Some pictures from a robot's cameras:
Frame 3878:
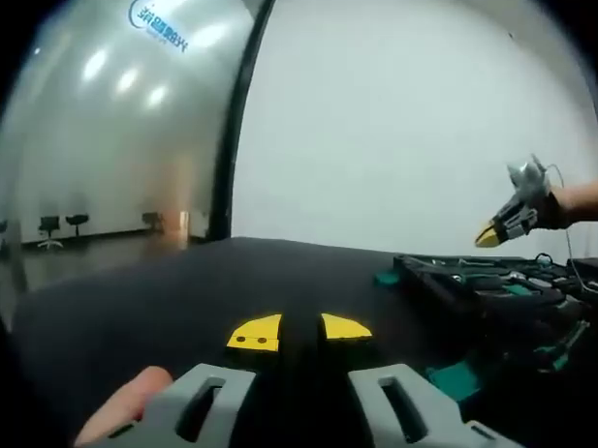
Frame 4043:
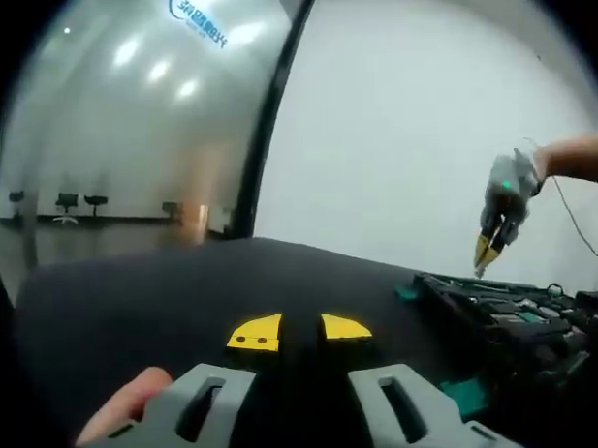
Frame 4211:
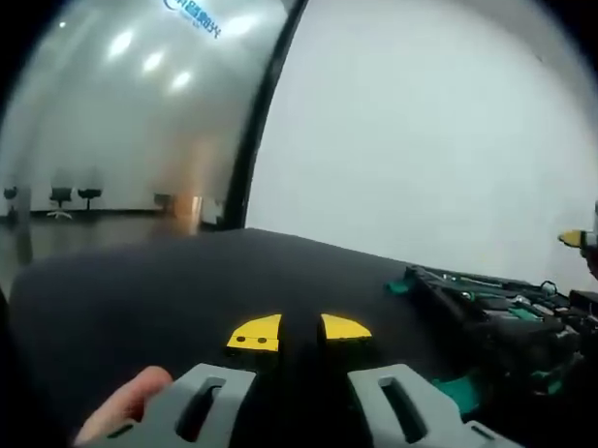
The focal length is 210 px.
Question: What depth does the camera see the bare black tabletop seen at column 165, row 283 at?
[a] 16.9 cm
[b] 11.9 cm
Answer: [a]

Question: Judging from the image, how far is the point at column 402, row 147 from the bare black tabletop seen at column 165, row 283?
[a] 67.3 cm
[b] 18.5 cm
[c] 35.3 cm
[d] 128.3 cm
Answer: [a]

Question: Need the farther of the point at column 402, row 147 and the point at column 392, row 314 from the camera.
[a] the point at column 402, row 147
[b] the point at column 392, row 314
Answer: [a]

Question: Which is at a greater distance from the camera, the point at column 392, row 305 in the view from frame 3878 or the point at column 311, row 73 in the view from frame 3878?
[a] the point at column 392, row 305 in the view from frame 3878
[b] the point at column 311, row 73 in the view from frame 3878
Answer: [b]

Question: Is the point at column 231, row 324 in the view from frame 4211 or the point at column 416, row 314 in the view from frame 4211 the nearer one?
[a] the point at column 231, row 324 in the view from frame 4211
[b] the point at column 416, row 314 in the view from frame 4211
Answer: [a]

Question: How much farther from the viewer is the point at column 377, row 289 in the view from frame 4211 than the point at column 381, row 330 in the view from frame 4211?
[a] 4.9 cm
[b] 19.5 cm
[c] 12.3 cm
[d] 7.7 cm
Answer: [c]

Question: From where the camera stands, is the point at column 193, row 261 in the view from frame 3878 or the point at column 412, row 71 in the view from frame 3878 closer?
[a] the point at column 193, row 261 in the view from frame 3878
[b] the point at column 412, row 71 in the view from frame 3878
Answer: [a]

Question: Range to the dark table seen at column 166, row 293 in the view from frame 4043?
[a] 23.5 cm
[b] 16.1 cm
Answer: [b]

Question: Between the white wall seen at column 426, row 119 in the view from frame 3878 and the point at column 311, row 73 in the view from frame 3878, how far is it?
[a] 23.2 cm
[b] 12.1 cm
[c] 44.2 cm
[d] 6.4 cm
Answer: [c]

